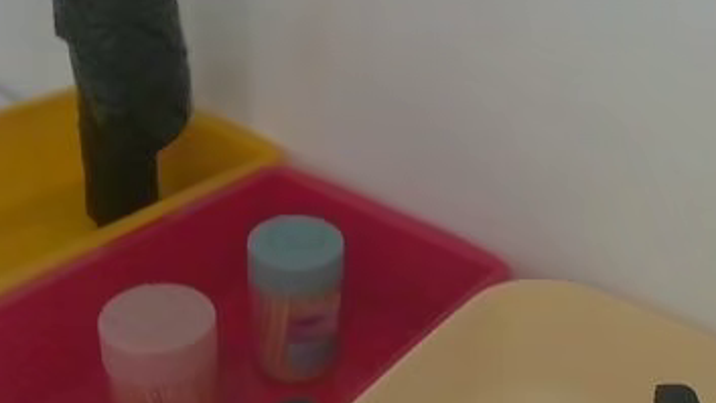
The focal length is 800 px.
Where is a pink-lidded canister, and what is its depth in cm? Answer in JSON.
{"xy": [159, 327], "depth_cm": 34.1}
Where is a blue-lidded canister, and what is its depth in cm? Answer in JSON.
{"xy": [295, 252], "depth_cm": 40.0}
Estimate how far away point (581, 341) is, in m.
0.421
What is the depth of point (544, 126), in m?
0.414
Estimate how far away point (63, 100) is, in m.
0.538
